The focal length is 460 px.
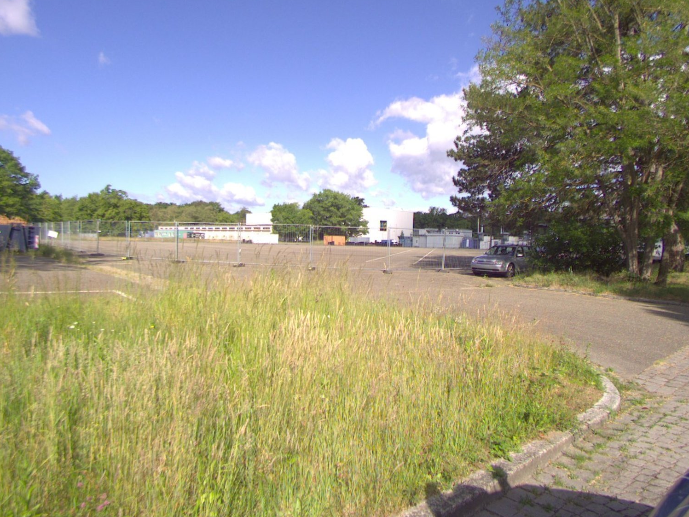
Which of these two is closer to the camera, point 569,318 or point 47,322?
point 47,322

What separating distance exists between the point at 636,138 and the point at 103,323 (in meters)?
14.5

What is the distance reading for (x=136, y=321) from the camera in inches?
180

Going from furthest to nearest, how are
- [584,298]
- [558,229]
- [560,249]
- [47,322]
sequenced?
[560,249]
[558,229]
[584,298]
[47,322]

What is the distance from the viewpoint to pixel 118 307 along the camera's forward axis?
210 inches

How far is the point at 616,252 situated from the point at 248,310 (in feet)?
56.8

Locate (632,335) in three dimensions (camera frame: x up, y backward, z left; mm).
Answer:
(-1268, -8050, -4944)

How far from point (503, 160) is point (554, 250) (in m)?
7.18

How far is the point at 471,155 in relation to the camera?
997 inches

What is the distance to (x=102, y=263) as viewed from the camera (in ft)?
67.7

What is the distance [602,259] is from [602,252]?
0.31 meters

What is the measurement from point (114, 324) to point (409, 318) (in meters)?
3.74

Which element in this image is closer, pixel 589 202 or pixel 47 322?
pixel 47 322

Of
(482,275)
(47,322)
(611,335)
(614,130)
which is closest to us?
(47,322)

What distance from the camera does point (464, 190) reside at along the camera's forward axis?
27.6 metres

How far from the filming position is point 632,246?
643 inches

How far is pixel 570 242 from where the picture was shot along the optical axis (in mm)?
17915

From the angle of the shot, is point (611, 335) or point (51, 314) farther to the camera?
point (611, 335)

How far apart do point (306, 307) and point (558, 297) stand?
31.5 feet

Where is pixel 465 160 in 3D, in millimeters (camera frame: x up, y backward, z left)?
(4981, -24339, -6409)

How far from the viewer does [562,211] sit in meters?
20.9

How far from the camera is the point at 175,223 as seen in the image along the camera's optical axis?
22054 mm

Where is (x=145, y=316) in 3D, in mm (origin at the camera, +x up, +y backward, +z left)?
(-612, -4981, 2193)
